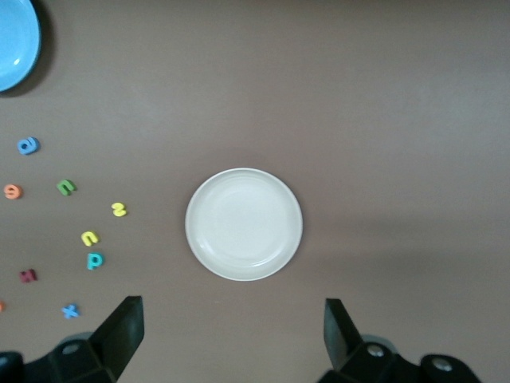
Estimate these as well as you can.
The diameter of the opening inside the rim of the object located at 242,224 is 182 mm.
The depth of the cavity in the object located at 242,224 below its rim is 16 mm.
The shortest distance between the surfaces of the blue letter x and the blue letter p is 80 mm.
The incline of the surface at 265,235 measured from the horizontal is 2 degrees.
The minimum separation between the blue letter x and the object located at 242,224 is 257 mm.
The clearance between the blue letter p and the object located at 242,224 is 168 mm.
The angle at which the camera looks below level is 83 degrees.
